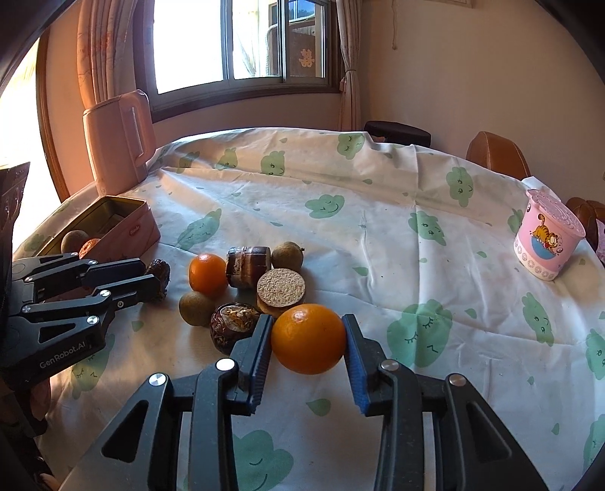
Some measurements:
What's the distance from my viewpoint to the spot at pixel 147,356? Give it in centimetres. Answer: 13.0
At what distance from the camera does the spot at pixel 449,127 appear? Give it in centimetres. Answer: 162.5
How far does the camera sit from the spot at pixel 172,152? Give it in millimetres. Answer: 401
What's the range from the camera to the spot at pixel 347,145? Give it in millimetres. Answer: 322
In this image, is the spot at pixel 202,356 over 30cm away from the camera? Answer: No
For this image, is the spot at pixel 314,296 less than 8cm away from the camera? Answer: No
